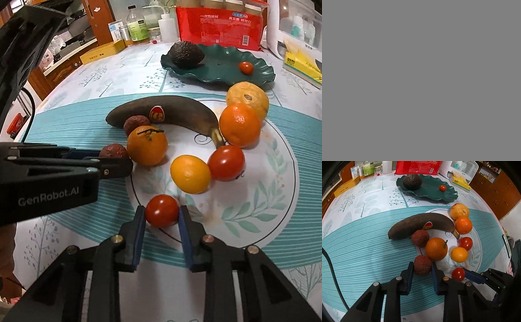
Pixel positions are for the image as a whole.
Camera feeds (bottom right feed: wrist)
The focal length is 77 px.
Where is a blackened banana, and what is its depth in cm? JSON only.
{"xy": [420, 224], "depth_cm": 13.1}
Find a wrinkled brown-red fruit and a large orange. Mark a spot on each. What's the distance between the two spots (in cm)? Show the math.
Wrinkled brown-red fruit: at (422, 265), depth ≈ 10.2 cm
Large orange: at (436, 249), depth ≈ 11.2 cm
Gap across the image ≈ 3.0 cm
Depth gap = 11.2 - 10.2 = 1.0 cm
Straight-line distance = √(gap across the image² + depth gap²) = √(3.0² + 1.0²) = 3.2 cm
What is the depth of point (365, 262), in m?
0.113
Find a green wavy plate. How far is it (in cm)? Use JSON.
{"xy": [449, 194], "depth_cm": 23.5}
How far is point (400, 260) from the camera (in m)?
0.129
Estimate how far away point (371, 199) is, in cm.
17.1
